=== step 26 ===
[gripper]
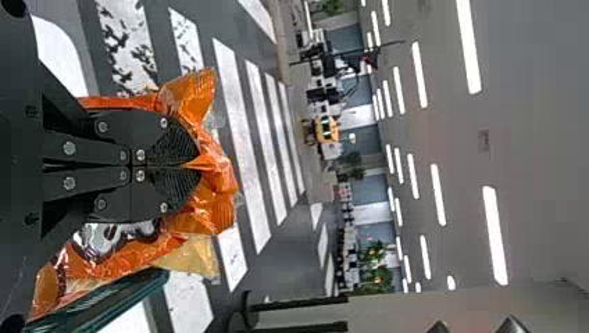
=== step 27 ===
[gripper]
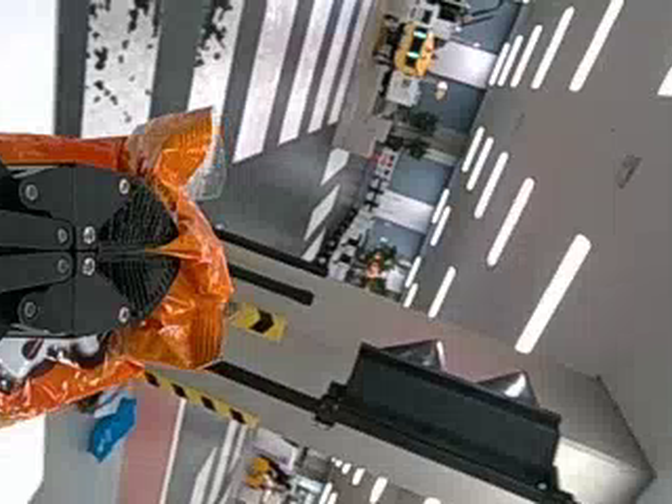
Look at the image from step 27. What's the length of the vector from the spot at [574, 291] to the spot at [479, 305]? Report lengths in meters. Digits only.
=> 2.44
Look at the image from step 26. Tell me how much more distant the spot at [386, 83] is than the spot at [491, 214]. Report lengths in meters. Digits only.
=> 5.92
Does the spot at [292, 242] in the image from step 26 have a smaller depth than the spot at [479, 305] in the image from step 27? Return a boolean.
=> True
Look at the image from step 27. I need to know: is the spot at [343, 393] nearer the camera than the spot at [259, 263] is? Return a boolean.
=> True
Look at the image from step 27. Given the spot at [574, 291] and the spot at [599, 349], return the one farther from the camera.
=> spot at [574, 291]
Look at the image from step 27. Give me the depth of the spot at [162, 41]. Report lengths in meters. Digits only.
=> 1.82
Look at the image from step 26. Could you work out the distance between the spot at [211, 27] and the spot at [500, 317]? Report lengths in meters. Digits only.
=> 3.52
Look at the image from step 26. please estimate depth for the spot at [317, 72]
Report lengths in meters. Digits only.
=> 8.69
